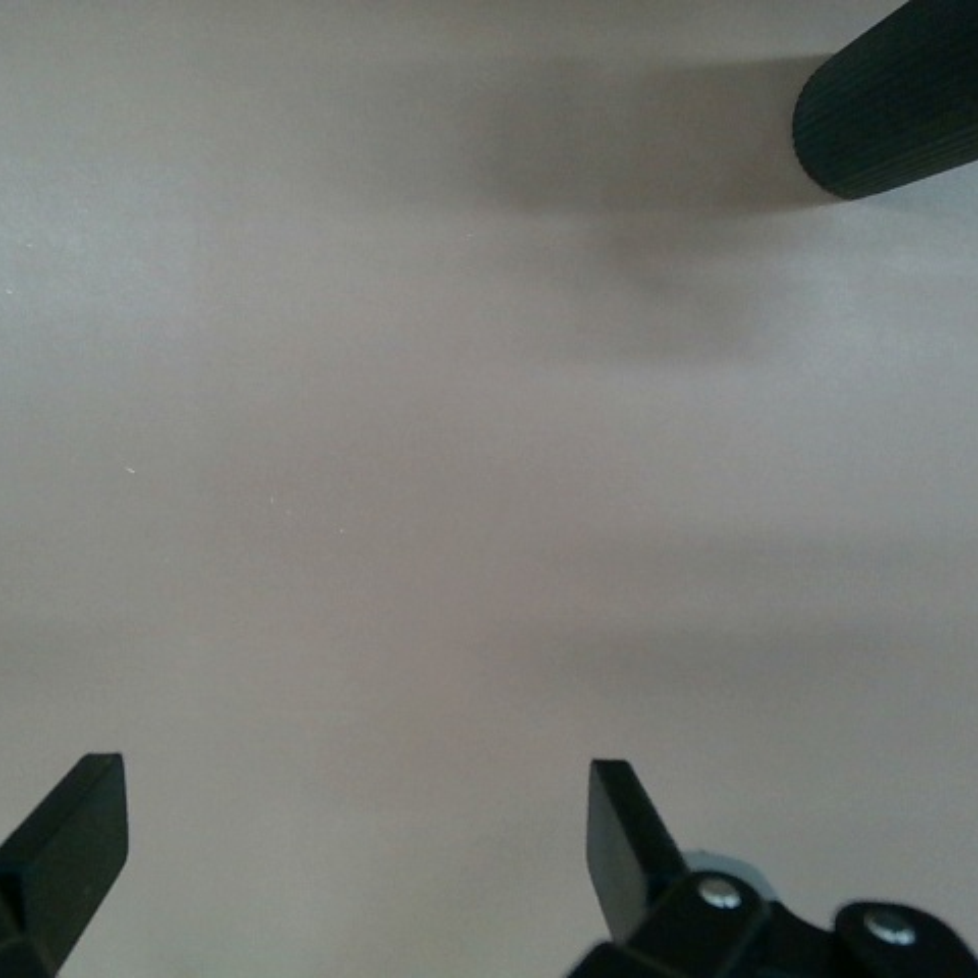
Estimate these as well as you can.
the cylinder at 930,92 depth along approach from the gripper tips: 247 millimeters
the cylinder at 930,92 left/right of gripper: right
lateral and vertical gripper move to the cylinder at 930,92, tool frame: 266 millimeters to the right, then 230 millimeters up
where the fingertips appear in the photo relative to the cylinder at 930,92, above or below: below
